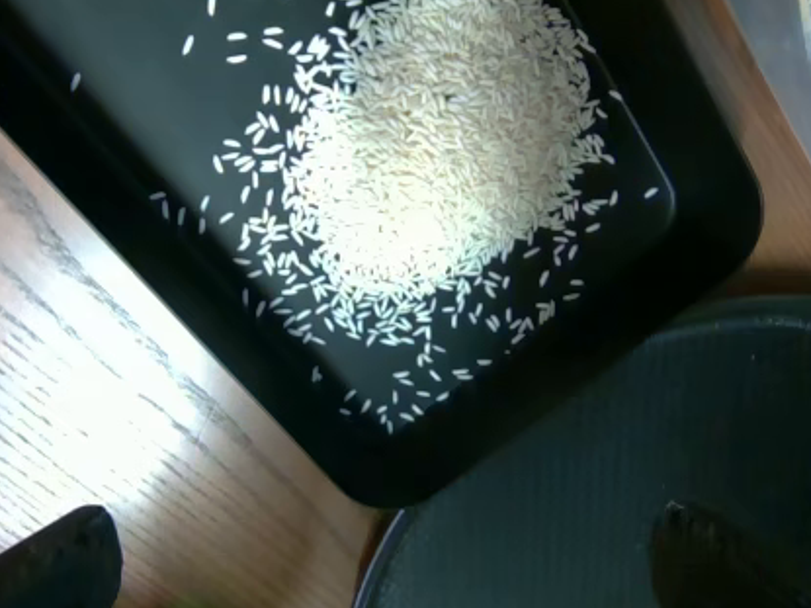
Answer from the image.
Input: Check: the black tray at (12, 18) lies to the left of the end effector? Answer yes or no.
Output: yes
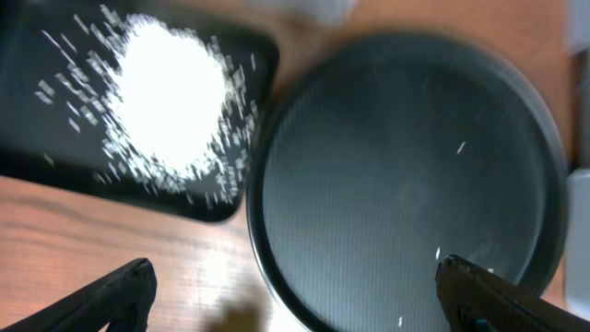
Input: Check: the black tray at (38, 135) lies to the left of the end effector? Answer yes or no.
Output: yes
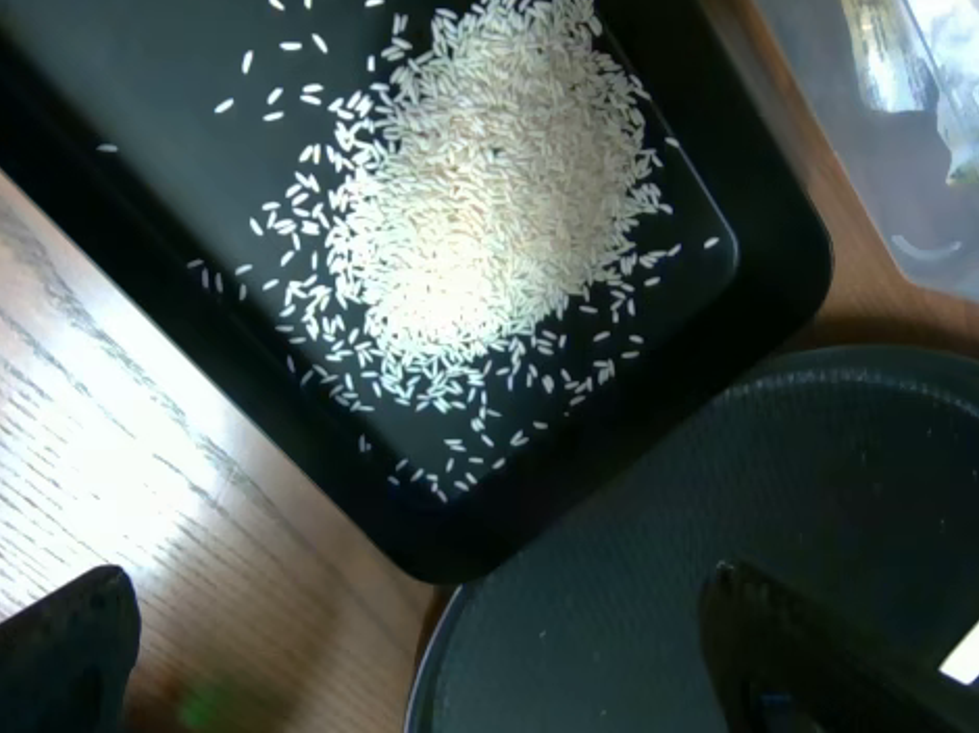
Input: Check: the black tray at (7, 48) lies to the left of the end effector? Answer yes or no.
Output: yes
